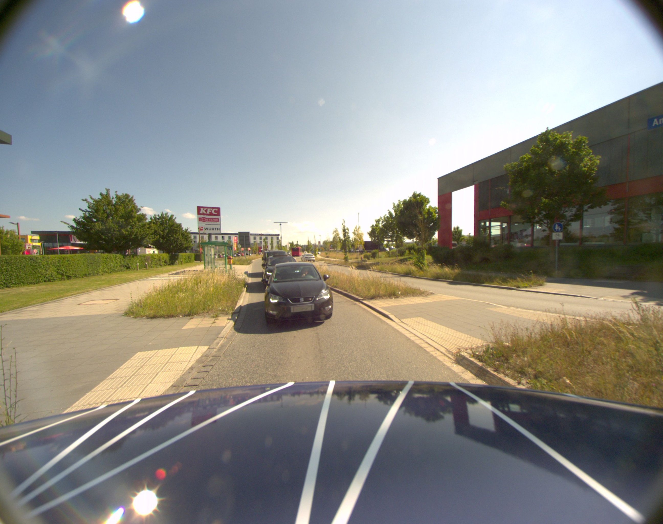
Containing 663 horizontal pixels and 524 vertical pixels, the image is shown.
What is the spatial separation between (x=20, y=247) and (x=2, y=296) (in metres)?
33.2

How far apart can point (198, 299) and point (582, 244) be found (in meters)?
28.0

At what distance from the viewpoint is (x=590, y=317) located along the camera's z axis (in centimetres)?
597

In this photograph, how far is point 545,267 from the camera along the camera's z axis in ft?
51.5

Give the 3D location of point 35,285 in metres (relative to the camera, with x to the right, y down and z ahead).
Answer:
(-14.39, 1.03, 11.28)

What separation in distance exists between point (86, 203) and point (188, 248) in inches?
443

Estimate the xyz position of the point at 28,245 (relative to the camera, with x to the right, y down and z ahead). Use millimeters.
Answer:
(-40145, -2564, 30673)

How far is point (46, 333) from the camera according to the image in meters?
5.25

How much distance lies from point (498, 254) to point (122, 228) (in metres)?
30.7

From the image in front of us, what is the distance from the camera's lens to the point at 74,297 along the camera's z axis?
8.84 metres

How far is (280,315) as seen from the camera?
4.93 meters

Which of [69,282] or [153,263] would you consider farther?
[153,263]

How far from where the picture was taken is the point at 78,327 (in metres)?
5.67

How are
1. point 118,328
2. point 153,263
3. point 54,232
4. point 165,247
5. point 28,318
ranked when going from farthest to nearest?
point 54,232 > point 165,247 > point 153,263 > point 28,318 > point 118,328

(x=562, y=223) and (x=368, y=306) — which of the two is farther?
(x=562, y=223)

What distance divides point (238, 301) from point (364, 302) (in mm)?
4580

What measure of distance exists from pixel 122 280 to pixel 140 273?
4.02 metres

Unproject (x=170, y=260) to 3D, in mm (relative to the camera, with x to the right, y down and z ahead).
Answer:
(-19656, -544, 28146)

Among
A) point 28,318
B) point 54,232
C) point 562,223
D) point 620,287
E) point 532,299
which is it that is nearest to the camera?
point 28,318

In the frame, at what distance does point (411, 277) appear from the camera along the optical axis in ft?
54.7

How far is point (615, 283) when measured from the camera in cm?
1098

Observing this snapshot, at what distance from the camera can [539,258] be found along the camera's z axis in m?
17.9
